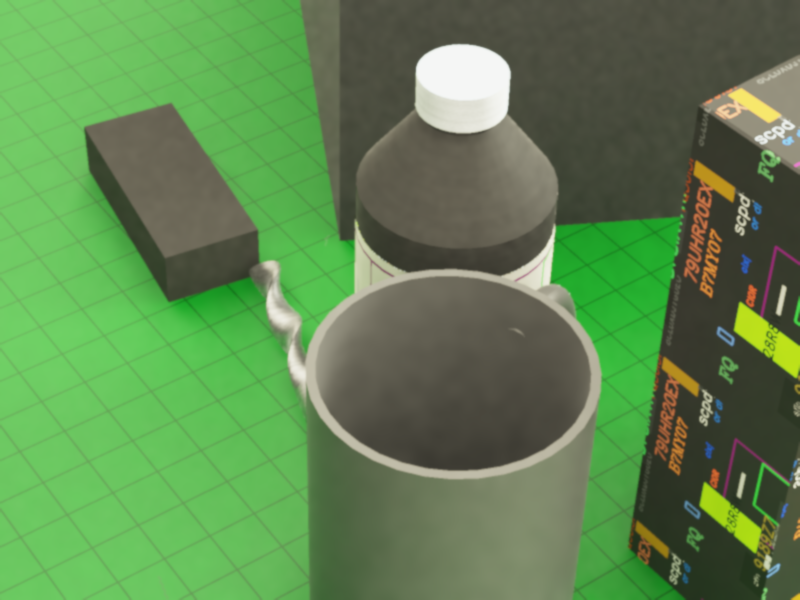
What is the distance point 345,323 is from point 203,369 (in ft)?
0.469

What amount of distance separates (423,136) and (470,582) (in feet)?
0.482

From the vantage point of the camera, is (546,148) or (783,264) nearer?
(783,264)

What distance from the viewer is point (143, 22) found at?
88.7 centimetres

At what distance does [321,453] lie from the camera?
22.14 inches

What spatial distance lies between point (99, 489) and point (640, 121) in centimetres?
25.9

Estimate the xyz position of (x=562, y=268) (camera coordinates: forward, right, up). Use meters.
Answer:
(0.766, 0.066, 0.013)

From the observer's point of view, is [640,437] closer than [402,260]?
No

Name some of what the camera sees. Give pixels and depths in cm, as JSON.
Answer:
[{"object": "mug", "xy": [449, 409], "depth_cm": 64.0}]

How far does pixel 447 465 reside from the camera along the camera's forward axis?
65.9cm

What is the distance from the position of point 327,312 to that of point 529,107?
113 mm

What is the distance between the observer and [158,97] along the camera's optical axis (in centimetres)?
84.5

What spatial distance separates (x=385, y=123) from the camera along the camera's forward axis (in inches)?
29.03

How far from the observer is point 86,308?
743 millimetres

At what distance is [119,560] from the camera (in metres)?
0.650

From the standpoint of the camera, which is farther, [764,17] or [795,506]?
[764,17]

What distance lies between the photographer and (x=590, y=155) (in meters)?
0.762

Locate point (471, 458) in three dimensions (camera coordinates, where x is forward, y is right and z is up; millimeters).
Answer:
(655, 25, -55)
